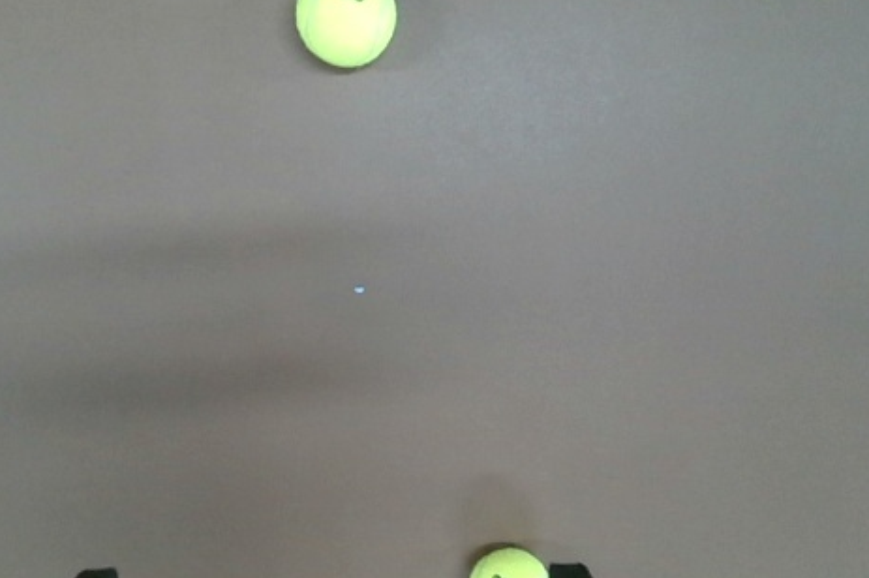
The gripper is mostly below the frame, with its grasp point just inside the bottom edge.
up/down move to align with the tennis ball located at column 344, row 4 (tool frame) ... up: 0.223 m
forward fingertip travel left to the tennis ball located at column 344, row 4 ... 0.335 m
